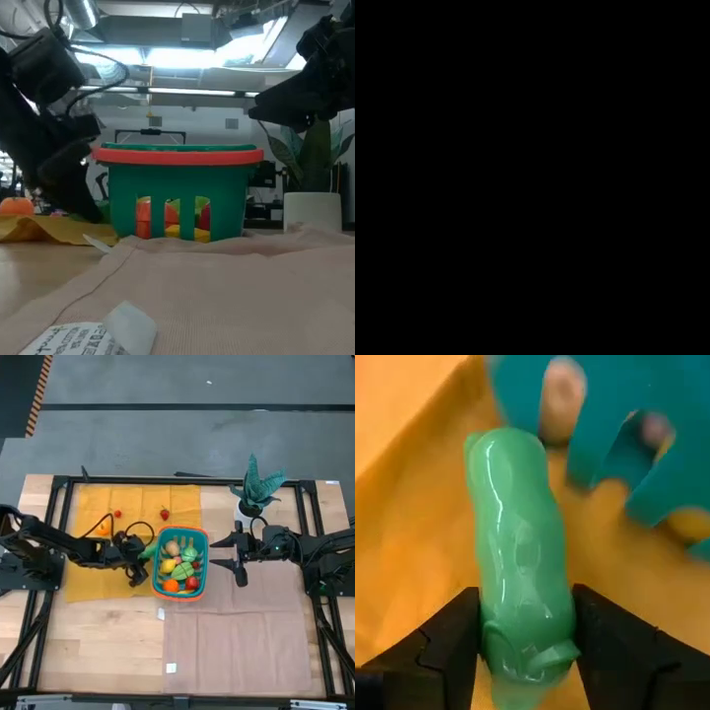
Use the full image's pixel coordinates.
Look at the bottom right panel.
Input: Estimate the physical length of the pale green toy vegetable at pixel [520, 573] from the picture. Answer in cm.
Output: 9 cm.
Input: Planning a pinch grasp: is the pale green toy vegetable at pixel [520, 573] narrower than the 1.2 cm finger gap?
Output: No.
